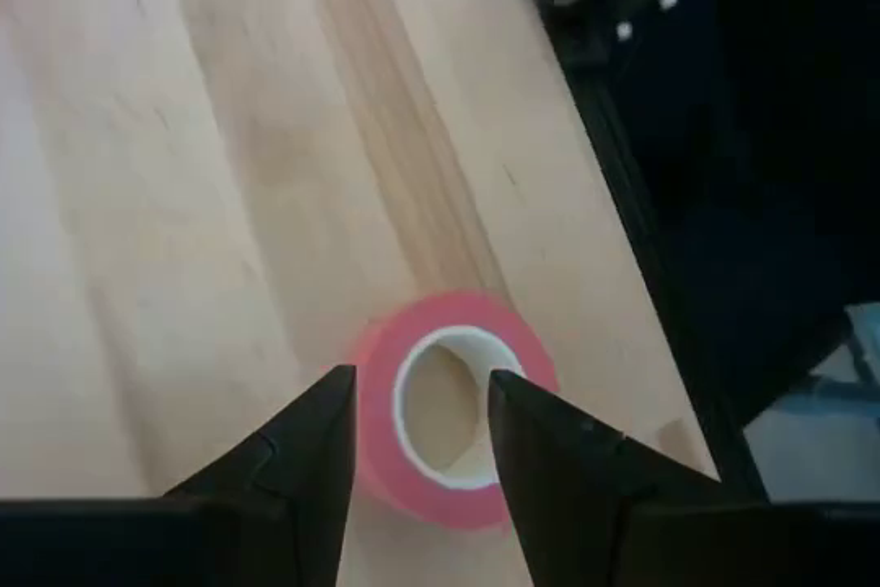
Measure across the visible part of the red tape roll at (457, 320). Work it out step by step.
True size: about 6.0 cm
Edge pixels: (402, 510), (483, 297)
Size in pixels = sqrt((483 - 402)^2 + (510 - 297)^2) = 228 px
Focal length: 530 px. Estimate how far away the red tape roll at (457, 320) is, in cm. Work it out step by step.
Depth = focal length * true size / size in pixels = 530 * 6.0 / 228 = 13.9 cm
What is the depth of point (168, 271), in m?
0.143
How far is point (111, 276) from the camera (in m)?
0.138
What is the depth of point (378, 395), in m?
0.134
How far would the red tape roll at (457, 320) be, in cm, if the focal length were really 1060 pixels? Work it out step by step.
Depth = focal length * true size / size in pixels = 1060 * 6.0 / 228 = 27.9 cm
